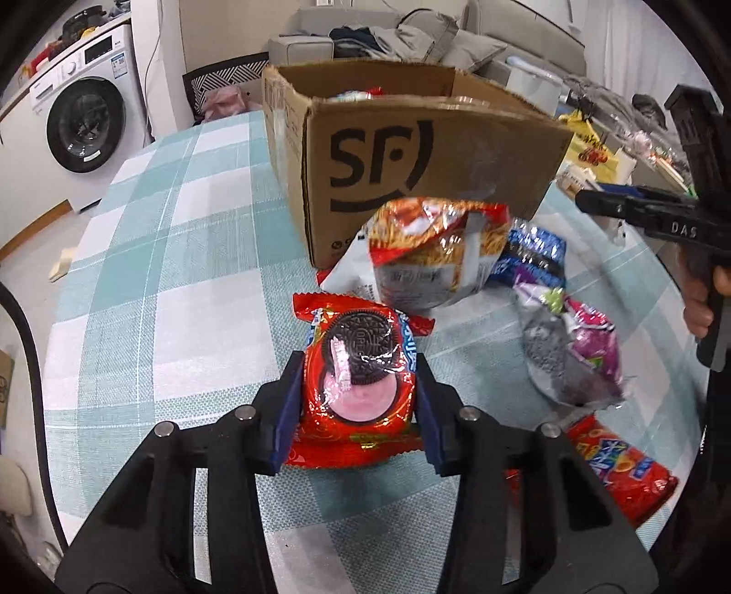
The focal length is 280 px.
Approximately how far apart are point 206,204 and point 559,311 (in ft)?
0.90

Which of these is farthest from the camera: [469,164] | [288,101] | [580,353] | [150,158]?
[150,158]

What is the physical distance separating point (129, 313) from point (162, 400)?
0.245 ft

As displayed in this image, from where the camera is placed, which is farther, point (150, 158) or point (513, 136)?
point (150, 158)

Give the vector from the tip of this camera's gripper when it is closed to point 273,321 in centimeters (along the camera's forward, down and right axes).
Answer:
(2.5, -1.4, -4.8)

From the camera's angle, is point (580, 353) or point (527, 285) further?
point (527, 285)

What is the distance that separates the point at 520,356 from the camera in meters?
0.15

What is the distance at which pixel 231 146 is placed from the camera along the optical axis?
29.4 centimetres

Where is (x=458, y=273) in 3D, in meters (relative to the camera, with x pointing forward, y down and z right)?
(0.107, -0.005, 0.040)

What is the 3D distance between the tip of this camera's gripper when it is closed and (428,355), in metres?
0.04

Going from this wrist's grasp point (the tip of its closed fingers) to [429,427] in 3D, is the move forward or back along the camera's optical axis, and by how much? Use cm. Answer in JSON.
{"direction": "back", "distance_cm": 5.3}

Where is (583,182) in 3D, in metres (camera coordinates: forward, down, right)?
(0.174, -0.091, 0.198)

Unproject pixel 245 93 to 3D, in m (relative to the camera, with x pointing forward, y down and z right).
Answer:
(1.405, -1.251, -0.729)

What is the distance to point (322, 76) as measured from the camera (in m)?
0.20

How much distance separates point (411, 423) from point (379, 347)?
0.03 meters

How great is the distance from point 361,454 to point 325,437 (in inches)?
0.76

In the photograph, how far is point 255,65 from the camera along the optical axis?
127.7 cm

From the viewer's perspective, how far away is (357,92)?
0.710 feet

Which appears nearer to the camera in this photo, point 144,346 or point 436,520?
point 436,520

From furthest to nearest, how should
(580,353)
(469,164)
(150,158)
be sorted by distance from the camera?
(150,158) → (469,164) → (580,353)

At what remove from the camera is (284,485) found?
0.336 feet

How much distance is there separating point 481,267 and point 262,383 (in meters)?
0.12

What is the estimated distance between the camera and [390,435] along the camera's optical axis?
9.5cm

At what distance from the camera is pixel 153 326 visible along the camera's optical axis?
0.15 m

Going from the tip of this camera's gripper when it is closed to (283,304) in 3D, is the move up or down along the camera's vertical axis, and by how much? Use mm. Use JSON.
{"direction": "up", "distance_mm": 24}

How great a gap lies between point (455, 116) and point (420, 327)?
0.361 feet

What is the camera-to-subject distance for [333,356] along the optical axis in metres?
0.10
